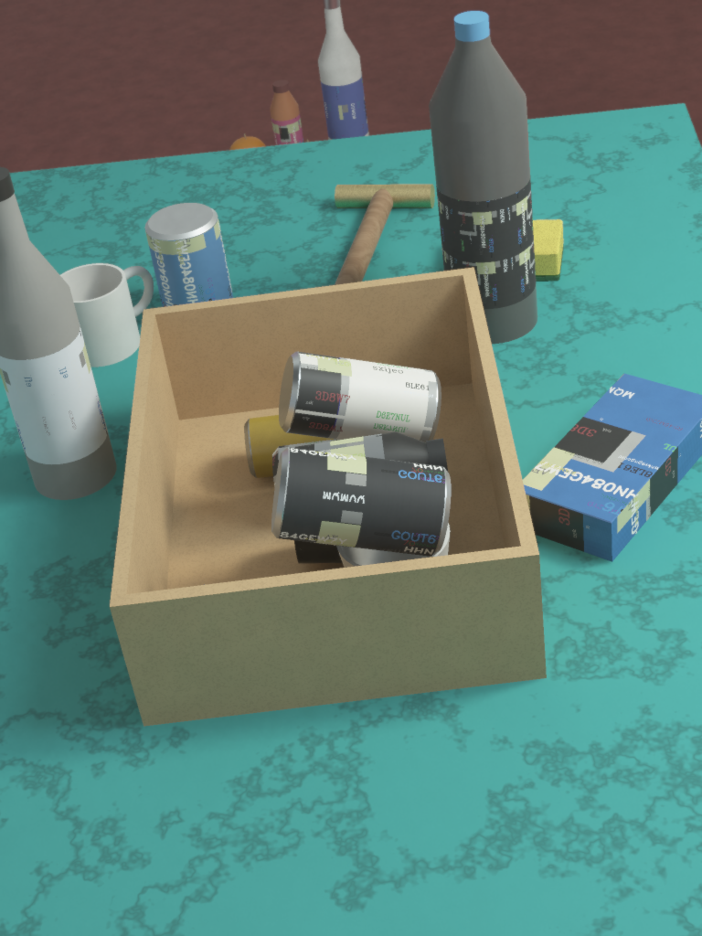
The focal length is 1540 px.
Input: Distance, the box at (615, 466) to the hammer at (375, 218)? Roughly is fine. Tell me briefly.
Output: Estimated: 2 ft.
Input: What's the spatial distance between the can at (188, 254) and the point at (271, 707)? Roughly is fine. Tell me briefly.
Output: roughly 2 ft
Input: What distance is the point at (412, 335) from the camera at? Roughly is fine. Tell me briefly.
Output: 5 ft, roughly.
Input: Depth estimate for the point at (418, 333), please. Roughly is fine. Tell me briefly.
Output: Roughly 5 ft.
